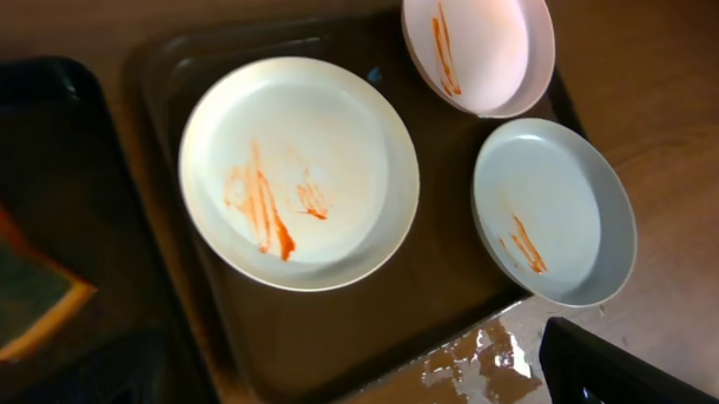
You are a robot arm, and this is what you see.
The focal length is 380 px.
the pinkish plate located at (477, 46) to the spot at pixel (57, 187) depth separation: 14.5 centimeters.
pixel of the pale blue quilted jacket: Not visible.
